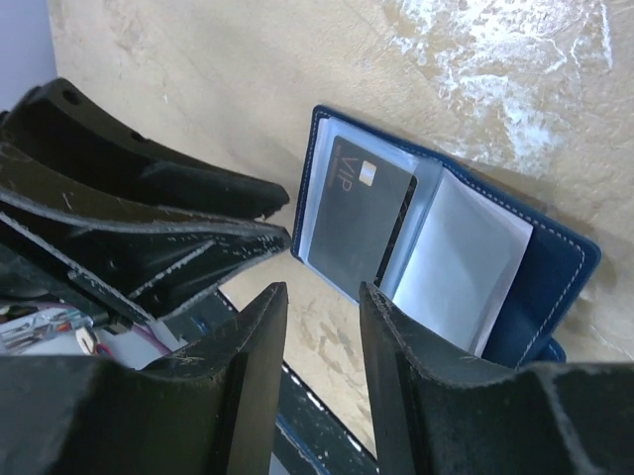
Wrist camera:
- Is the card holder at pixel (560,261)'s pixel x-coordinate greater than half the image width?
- Yes.
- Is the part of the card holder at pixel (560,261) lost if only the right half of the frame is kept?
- No.
